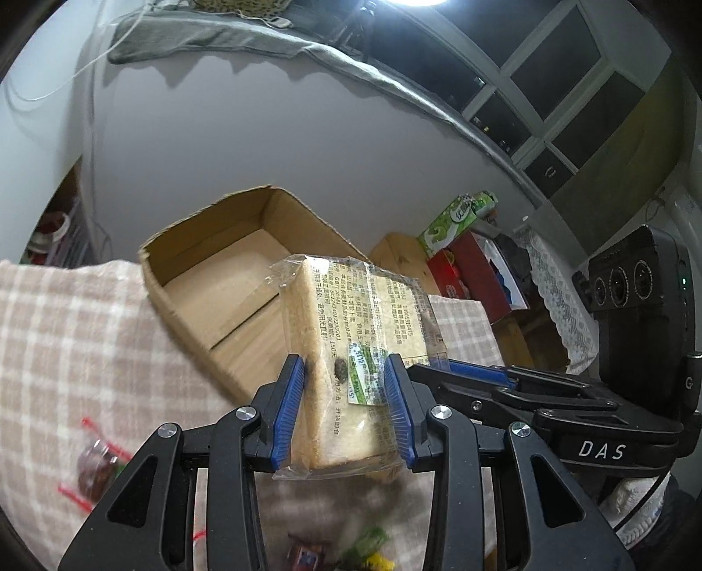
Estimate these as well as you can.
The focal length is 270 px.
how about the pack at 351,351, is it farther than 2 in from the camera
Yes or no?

Yes

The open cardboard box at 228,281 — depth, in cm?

24.8 cm

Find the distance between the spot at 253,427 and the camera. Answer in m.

0.074 m

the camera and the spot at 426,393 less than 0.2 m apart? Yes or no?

Yes

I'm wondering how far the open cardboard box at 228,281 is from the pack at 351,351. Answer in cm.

17.6 cm

